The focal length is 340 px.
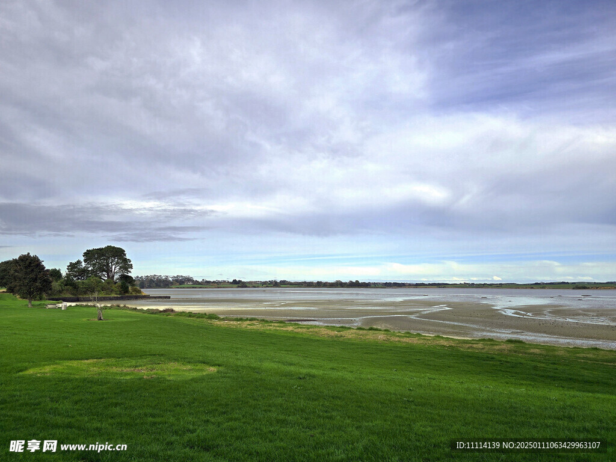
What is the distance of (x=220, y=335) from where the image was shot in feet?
79.2

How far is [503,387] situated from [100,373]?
44.7ft

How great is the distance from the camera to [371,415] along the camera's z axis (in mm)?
7996

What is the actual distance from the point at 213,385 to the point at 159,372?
2735mm

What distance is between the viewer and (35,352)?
43.1ft

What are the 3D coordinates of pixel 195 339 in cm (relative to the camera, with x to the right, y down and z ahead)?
(-702, 676, 2105)

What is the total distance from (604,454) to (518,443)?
4.38ft

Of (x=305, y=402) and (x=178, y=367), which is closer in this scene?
(x=305, y=402)

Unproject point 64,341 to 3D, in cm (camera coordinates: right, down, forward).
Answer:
(-1160, 526, 1611)

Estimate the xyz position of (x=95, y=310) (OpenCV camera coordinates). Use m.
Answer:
(-27.27, 10.25, 43.47)

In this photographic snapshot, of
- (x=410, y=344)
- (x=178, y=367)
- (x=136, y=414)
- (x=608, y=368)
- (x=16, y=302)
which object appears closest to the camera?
(x=136, y=414)

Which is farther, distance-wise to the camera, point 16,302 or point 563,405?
point 16,302

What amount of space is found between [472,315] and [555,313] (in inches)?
604

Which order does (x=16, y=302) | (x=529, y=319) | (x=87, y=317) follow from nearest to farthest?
(x=87, y=317)
(x=529, y=319)
(x=16, y=302)

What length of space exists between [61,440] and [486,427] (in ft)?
27.8

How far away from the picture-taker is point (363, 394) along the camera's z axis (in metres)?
9.70

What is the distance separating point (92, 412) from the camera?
7488 millimetres

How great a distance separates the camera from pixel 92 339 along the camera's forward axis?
17609 mm

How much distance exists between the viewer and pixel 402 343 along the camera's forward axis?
2488cm

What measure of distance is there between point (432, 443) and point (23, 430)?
777 cm

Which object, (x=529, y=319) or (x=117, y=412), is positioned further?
(x=529, y=319)

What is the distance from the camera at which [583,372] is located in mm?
15438

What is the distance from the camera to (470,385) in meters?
11.8
